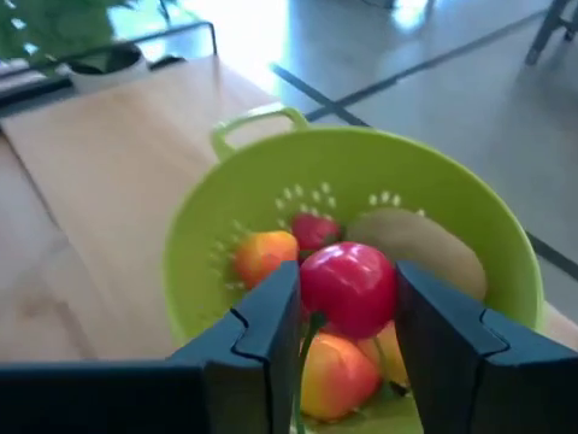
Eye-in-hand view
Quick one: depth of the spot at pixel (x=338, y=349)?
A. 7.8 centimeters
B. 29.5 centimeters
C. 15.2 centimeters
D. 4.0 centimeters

C. 15.2 centimeters

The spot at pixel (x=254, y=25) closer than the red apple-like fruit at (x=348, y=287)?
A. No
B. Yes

A. No

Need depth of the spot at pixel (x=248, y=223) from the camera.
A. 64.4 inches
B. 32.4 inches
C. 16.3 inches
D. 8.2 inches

D. 8.2 inches

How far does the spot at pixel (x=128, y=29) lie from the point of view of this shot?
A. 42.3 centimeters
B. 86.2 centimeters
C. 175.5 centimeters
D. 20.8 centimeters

A. 42.3 centimeters

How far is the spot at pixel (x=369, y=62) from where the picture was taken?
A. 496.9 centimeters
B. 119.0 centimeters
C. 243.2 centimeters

C. 243.2 centimeters

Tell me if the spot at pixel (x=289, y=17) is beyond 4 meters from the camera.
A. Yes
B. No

B. No

